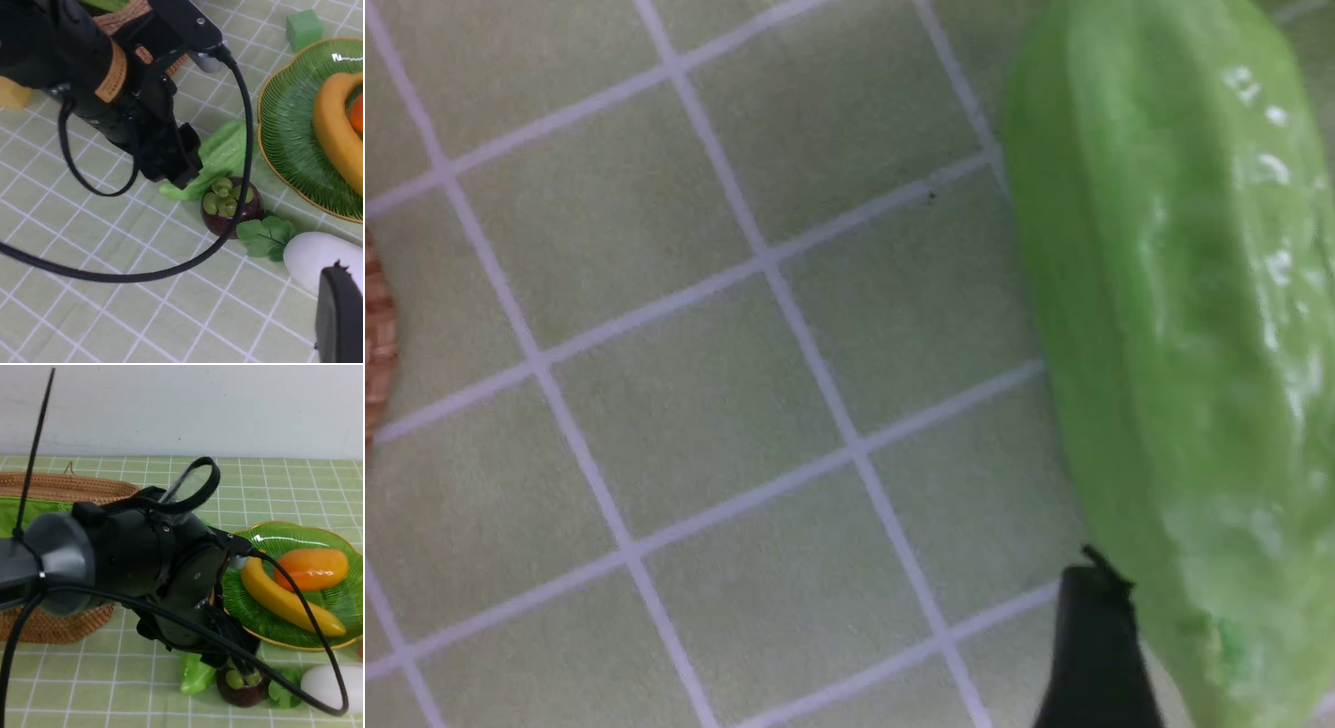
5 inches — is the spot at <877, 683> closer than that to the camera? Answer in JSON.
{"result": false}
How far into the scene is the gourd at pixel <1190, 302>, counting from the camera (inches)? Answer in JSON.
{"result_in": 5.2}
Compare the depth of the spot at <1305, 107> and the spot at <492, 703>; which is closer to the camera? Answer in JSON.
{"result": "spot at <1305, 107>"}
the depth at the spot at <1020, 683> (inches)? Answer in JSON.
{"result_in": 7.4}
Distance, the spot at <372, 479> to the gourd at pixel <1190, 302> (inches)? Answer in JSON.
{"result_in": 5.9}
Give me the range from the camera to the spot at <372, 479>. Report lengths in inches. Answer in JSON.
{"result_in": 7.8}
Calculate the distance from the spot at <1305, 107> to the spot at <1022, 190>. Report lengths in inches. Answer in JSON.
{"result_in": 1.6}
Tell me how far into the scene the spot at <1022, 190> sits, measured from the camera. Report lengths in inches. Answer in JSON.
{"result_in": 6.2}
